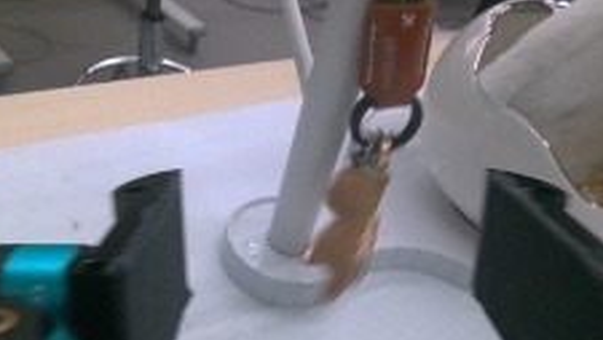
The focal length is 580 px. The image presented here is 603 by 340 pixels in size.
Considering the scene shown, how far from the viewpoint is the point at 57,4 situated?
1789mm

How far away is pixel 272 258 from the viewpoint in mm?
255

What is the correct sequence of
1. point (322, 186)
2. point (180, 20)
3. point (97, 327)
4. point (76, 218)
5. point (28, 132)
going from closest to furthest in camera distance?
point (97, 327)
point (322, 186)
point (76, 218)
point (28, 132)
point (180, 20)

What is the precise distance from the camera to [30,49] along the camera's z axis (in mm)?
1551

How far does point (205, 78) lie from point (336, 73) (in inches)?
8.99

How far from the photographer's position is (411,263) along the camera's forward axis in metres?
0.286

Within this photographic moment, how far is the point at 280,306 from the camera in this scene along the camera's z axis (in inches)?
9.90

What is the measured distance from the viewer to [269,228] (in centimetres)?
26.1

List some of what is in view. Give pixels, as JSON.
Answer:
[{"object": "tan charm", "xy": [349, 223]}]

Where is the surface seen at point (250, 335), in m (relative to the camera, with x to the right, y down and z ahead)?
(-0.021, 0.069, 0.236)

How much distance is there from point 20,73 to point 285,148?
52.08 inches

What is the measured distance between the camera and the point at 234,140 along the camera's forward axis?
0.341 metres

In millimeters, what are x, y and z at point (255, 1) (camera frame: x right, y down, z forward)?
(-167, -609, 2146)

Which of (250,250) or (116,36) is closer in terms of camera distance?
(250,250)

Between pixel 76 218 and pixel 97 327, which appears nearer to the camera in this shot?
pixel 97 327

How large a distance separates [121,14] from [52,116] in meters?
1.622

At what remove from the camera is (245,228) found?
26.5 cm

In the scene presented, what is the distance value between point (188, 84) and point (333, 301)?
0.213 meters
